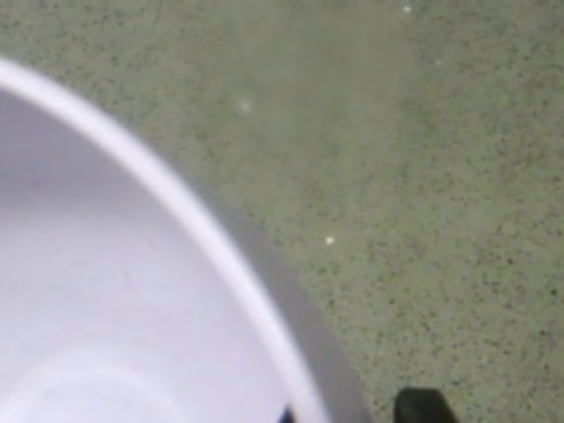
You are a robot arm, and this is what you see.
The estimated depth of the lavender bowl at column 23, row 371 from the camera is 17 cm.
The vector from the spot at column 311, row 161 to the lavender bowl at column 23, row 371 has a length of 32 cm.
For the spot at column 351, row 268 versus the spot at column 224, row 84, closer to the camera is the spot at column 351, row 268.
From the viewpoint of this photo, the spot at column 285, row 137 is 49 cm away.
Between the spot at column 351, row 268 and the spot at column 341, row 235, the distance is 2 cm.
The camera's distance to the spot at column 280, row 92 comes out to 51 cm.
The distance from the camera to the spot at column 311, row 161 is 48 cm.
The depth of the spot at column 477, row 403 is 40 cm.
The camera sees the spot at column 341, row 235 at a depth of 45 cm.
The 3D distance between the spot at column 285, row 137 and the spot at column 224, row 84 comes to 5 cm.
